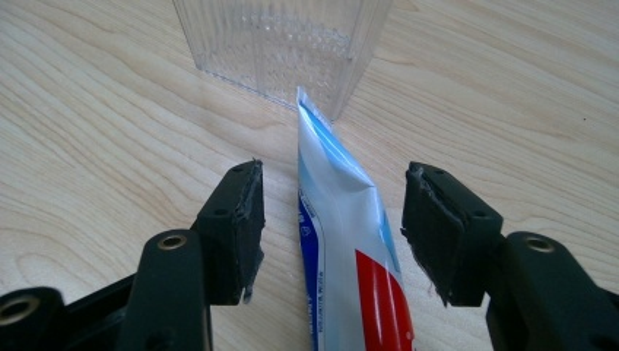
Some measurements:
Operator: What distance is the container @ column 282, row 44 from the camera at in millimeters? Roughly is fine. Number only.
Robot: 153
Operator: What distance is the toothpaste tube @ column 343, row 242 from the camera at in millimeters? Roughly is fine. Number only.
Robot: 127
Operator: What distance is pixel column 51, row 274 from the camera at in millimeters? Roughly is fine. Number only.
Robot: 141
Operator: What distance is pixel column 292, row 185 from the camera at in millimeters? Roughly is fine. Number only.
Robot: 172
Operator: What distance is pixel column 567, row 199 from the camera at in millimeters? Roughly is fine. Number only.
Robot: 182
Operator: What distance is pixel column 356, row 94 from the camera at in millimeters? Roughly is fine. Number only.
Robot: 205
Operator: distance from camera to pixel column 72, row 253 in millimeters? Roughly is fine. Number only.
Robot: 146
